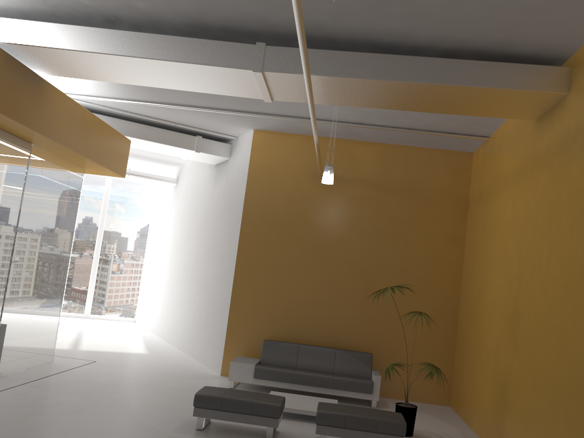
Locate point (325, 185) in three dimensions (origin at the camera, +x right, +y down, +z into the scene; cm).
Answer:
(62, -61, 1046)

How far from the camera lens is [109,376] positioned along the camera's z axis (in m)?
8.99

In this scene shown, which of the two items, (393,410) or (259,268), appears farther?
(259,268)

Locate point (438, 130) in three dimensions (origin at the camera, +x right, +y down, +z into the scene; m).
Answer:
(2.37, -1.43, 9.25)

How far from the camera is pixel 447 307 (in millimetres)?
10049

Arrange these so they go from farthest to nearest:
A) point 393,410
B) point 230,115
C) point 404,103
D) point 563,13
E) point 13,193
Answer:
1. point 230,115
2. point 393,410
3. point 13,193
4. point 404,103
5. point 563,13

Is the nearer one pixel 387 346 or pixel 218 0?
pixel 218 0

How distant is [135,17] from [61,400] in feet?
15.4

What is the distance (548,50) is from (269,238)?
19.2 ft

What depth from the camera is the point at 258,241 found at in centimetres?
1044

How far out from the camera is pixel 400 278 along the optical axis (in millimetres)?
10172

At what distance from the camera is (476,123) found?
8635 millimetres

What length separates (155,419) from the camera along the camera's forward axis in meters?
6.82

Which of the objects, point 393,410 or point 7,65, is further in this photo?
point 393,410

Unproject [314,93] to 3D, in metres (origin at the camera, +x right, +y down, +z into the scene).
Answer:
(0.27, -1.48, 6.78)

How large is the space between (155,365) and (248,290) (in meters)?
2.17

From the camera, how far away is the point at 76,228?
16904mm

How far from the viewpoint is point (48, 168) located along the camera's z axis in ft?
28.8

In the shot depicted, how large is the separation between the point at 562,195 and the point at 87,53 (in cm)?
533

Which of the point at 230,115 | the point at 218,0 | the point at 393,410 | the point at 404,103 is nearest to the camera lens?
the point at 218,0

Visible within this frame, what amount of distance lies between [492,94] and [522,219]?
1.72 m

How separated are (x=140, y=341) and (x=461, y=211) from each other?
7.84m

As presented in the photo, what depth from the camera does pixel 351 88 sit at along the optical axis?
6476mm
